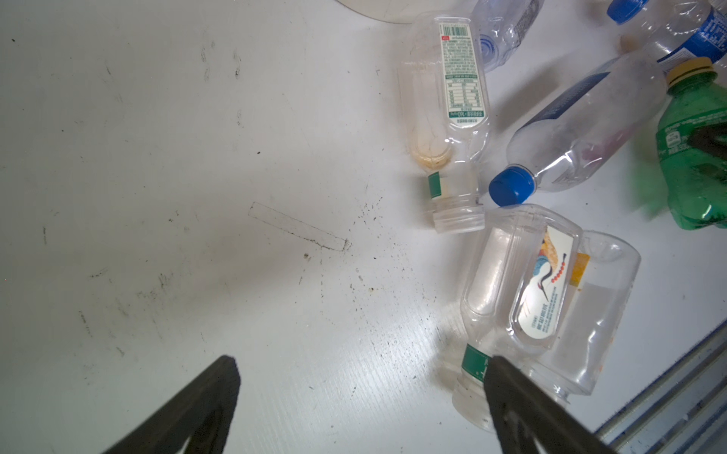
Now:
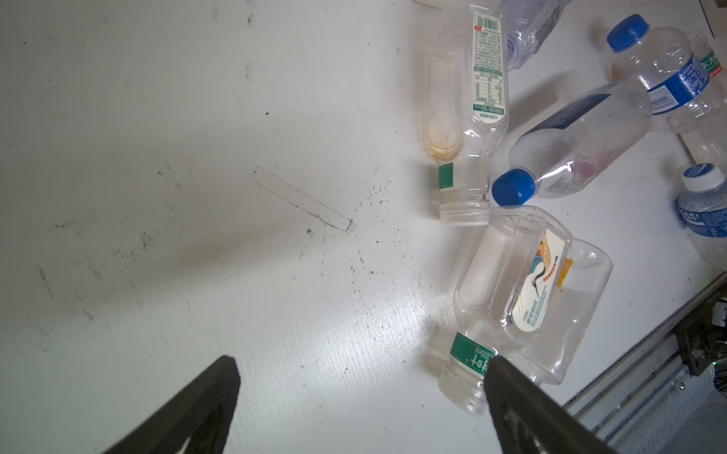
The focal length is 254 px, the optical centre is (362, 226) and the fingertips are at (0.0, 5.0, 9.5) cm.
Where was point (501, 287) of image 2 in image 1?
[504, 293]
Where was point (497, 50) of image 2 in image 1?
[469, 54]
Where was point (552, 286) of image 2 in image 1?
[564, 287]
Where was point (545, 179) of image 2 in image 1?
[546, 173]
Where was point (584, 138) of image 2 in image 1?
[582, 124]
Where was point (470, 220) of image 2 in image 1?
[464, 227]
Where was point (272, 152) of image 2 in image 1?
[266, 187]
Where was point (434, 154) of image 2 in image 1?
[424, 164]
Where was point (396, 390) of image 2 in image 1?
[409, 407]
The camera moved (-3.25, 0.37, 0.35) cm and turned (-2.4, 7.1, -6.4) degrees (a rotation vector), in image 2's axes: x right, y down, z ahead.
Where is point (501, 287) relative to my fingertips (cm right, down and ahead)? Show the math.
In image 1: (504, 293)
Lens distortion: small
With the camera's turn undone = (504, 293) rotated by (2.4, -7.1, 6.4) degrees = (457, 291)
Disparity in x = 457 − 501 = -44 px
Pixels from centre = 457 − 362 = 95 px
Depth = (focal length × move right − pixels from centre × move ahead) / disparity = (254 × (-3.25) − 95 × 0.35) / (-44) = (-825.5 − 33.25) / (-44) = -858.75 / (-44) = 19.5 cm
Right of the camera ≈ 10.7 cm
Down from the camera ≈ 4.5 cm
From the fingertips = (right, down, depth) − fingertips = (10.7, 4.5, 19.5) − (0.0, 5.0, 9.5) = (10.7, -0.5, 10.0) cm
If I closed now, would that point be between the fingertips? no
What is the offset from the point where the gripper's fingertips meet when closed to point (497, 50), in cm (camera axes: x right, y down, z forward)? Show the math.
In image 1: (469, 54)
Lens distortion: small
With the camera's turn undone = (469, 54) rotated by (2.4, -7.1, 6.4) degrees = (454, 58)
Disparity in x = 454 − 497 = -43 px
Pixels from centre = 454 − 362 = 92 px
Depth = (focal length × move right − pixels from centre × move ahead) / disparity = (254 × (-3.25) − 92 × 0.35) / (-43) = (-825.5 − 32.2) / (-43) = -857.7 / (-43) = 19.9 cm
Right of the camera ≈ 10.6 cm
Down from the camera ≈ -12.9 cm
From the fingertips = (right, down, depth) − fingertips = (10.6, -12.9, 19.9) − (0.0, 5.0, 9.5) = (10.6, -17.9, 10.4) cm
If I closed now, would that point be between the fingertips? no
